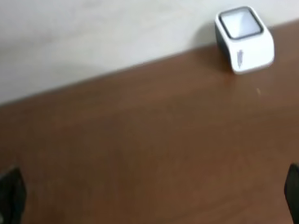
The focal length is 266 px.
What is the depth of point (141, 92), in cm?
56.0
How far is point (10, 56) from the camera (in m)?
0.59
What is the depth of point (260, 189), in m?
0.35
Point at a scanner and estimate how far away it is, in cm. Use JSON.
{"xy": [246, 38], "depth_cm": 51.7}
